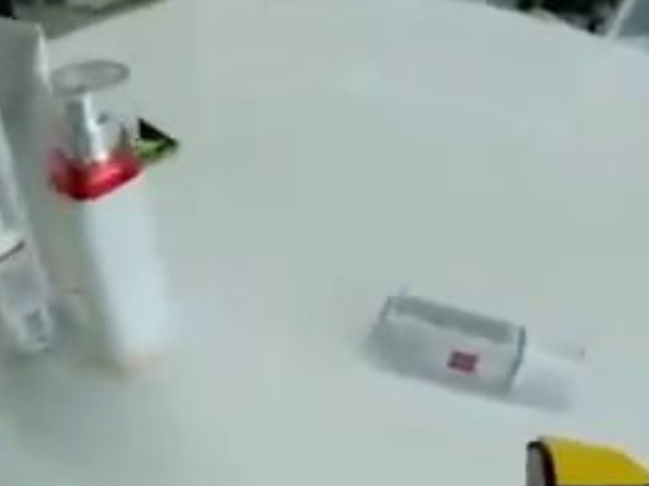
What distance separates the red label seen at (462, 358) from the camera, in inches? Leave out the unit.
10.9
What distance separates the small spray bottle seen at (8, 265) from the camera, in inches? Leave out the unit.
9.0
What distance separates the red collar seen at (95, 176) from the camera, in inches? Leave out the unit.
7.8
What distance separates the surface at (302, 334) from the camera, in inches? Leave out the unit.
12.2
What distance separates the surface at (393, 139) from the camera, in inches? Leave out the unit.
19.5
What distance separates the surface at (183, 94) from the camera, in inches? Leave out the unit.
21.9
